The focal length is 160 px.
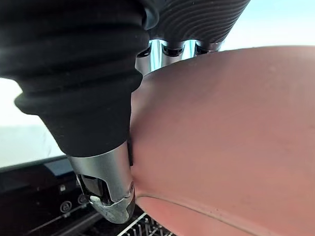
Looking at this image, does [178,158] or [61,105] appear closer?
[61,105]

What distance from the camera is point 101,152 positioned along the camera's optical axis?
6.1 cm

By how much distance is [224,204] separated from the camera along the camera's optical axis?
6.4 centimetres

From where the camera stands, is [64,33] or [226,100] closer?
[64,33]

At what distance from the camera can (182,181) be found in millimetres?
70

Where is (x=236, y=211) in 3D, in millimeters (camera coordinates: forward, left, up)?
(64, -31, -38)

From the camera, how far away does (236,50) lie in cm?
6.3

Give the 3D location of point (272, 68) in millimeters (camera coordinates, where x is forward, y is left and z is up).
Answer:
(58, -41, 17)

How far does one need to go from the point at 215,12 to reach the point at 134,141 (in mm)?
66

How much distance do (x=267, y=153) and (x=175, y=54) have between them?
0.296 feet

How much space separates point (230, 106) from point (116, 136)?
0.045 meters

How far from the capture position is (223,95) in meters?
0.063

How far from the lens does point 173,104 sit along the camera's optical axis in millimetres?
69

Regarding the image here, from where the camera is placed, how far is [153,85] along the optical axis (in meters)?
0.077

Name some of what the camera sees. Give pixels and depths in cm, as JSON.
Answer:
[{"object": "cup", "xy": [232, 137], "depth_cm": 6.0}]

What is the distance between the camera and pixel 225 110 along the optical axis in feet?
0.204
